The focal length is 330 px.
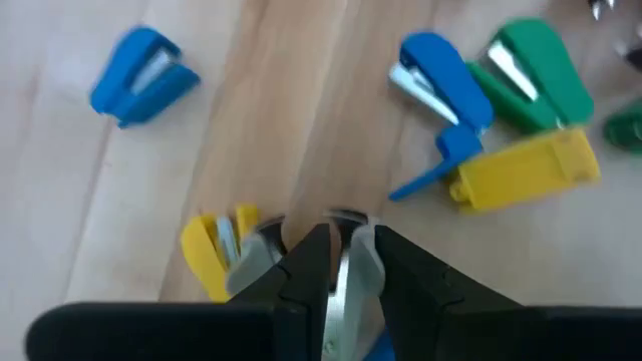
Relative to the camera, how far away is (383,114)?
0.403 feet

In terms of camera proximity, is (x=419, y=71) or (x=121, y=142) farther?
(x=121, y=142)

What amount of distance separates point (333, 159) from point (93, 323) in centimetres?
9.8

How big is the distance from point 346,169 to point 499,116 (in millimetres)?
57

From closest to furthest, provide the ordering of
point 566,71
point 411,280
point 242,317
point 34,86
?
point 242,317, point 411,280, point 566,71, point 34,86

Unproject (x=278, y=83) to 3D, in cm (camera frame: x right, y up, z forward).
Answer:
(-1.7, 3.9, 13.0)

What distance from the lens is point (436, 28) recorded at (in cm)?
12.1

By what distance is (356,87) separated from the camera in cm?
12.5

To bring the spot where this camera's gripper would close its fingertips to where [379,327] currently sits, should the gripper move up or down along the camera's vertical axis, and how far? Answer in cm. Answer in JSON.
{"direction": "down", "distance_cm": 3.4}

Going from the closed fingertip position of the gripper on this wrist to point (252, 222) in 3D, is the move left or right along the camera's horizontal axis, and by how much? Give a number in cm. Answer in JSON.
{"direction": "left", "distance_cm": 3.6}

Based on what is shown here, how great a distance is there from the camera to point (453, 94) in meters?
0.103

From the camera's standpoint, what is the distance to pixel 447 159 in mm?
105

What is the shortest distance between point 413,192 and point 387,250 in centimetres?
3.0

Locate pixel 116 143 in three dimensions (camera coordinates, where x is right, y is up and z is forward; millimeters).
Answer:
(-90, 17, 142)

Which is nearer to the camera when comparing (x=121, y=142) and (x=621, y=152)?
(x=621, y=152)

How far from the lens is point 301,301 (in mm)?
60

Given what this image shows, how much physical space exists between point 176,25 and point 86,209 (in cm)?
9.0

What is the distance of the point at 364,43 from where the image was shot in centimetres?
12.5

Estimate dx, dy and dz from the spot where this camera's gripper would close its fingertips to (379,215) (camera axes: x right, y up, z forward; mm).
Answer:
(11, 6, 12)

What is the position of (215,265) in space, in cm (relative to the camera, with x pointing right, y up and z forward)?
(-3.7, -3.0, 11.5)

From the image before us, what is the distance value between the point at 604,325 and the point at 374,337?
0.093m

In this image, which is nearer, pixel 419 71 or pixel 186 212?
pixel 419 71

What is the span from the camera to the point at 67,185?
14.5cm

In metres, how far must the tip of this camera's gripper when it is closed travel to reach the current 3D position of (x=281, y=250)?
0.026

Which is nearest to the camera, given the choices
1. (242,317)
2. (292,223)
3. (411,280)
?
(242,317)

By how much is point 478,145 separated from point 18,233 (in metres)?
0.198

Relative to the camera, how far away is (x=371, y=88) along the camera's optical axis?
0.124m
